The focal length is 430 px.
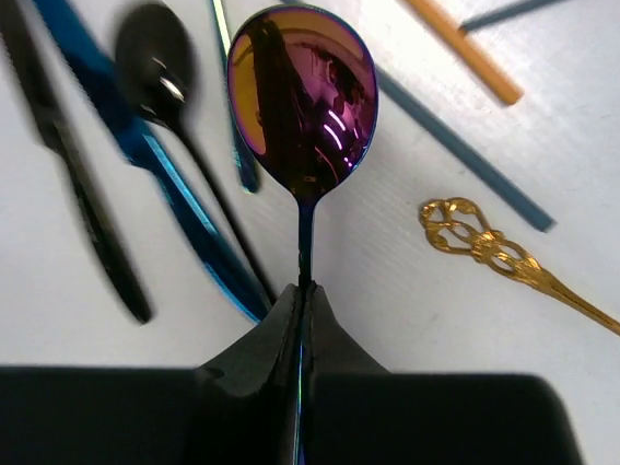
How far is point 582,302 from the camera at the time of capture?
193 mm

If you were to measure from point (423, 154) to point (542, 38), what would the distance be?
0.06 meters

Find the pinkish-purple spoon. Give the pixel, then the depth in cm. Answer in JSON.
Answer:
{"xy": [302, 100], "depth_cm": 11.7}

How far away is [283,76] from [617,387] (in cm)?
21.5

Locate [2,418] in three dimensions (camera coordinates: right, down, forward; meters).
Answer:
(-0.023, 0.014, 0.032)

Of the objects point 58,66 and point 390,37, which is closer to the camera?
point 390,37

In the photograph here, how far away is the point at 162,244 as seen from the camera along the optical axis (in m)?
0.22

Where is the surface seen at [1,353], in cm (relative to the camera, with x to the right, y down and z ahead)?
(-18.9, 7.4, 26.3)

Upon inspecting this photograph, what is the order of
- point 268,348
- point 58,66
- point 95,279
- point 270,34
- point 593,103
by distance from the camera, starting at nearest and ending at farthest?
1. point 268,348
2. point 270,34
3. point 593,103
4. point 58,66
5. point 95,279

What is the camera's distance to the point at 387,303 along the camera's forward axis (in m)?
0.21

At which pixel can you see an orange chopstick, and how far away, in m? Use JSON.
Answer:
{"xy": [449, 38], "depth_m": 0.174}

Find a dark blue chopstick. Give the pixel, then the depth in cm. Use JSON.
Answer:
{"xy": [454, 152], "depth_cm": 18.6}

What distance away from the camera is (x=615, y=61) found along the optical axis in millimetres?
166

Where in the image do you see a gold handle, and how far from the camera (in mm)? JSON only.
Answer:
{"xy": [488, 246], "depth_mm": 193}

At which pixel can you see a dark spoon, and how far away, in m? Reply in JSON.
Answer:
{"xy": [155, 55], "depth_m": 0.193}

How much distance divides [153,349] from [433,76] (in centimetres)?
20.3

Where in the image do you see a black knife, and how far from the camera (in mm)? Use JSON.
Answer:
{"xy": [71, 175], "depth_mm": 221}

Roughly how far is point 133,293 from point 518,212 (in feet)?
0.65

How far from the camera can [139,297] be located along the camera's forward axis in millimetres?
234

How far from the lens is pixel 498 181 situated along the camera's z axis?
185 mm

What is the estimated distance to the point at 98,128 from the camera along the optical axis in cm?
21.2

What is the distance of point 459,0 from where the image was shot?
0.17 m

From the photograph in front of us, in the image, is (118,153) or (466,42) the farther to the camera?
(118,153)
